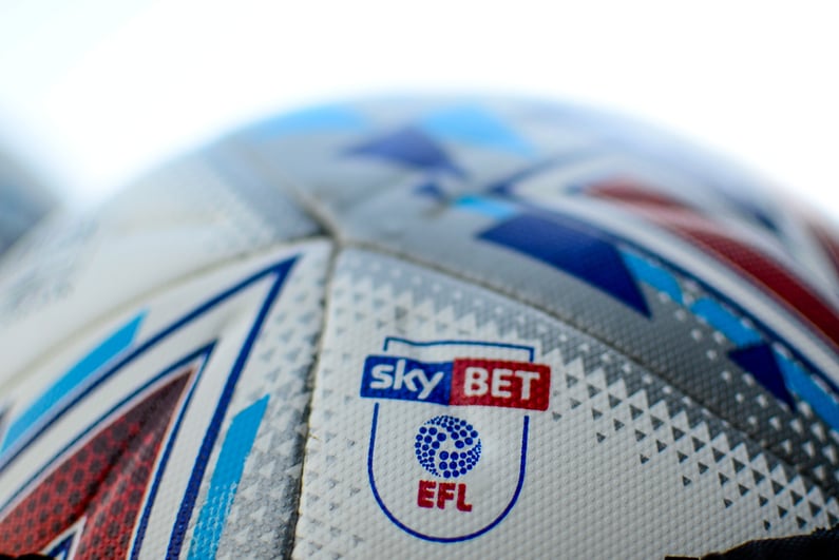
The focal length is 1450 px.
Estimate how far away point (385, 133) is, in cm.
41.2
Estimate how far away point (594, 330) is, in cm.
31.3
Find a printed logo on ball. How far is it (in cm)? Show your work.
Pixel: (451, 432)
Endpoints: (427, 538), (470, 342)
Apparent span = sqrt((470 - 427)**2 + (538 - 342)**2) = 201 px
Real span ~ 4.0 cm
Distance from the camera = focal length * real span / apparent span = 1450 * 4.0 / 201 = 28.9 cm
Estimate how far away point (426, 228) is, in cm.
34.6
